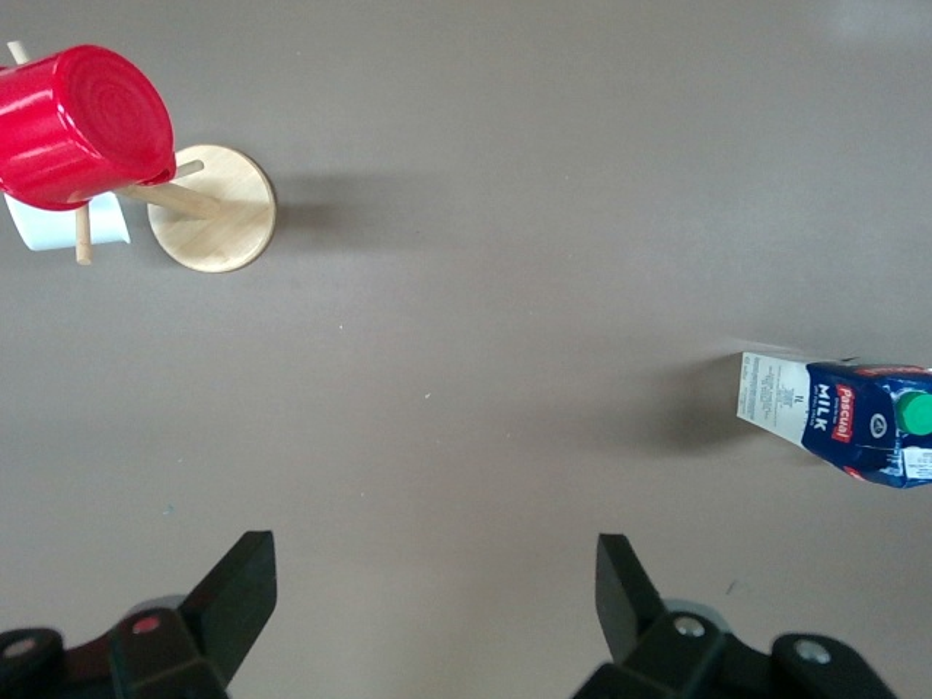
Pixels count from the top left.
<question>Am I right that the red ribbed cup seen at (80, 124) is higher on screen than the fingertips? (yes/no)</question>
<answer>Yes.</answer>
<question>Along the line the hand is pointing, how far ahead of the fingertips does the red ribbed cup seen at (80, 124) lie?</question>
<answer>Approx. 0.117 m.</answer>
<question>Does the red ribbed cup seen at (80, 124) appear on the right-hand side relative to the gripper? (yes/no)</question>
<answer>No</answer>
